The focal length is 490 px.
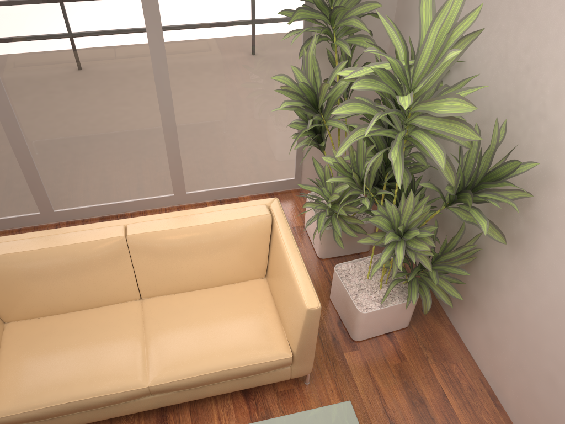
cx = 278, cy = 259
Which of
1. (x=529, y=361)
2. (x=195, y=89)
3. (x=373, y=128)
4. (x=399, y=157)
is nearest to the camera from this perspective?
(x=399, y=157)

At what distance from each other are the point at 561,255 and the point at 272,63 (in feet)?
7.24

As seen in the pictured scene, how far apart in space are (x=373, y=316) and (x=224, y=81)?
1.88m

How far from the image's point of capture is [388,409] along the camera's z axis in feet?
9.32

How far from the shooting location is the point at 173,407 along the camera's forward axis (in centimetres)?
282

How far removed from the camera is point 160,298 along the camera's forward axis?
2863 mm

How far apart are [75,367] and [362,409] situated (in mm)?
1598

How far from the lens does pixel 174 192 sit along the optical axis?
3.93m

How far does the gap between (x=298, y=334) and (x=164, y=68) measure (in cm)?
197

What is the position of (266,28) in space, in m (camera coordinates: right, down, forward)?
(-0.08, -1.51, 3.19)

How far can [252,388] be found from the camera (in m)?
2.91

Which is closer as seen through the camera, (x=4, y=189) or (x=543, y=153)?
(x=543, y=153)

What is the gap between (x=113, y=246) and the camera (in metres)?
2.60

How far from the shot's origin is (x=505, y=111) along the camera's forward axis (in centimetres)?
243

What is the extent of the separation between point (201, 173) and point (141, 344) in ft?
5.53

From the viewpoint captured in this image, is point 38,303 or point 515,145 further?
point 38,303

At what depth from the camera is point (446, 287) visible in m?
2.80

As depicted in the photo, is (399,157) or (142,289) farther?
(142,289)

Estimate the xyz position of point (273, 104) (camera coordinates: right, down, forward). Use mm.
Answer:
(-36, -1142, 3598)

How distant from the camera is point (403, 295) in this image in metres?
3.07

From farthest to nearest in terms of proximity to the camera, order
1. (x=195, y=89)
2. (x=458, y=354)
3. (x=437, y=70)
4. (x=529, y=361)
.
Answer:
(x=195, y=89), (x=458, y=354), (x=529, y=361), (x=437, y=70)

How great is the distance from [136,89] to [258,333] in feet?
6.08

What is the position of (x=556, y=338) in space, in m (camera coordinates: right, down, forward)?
(1.34, 0.38, 2.35)
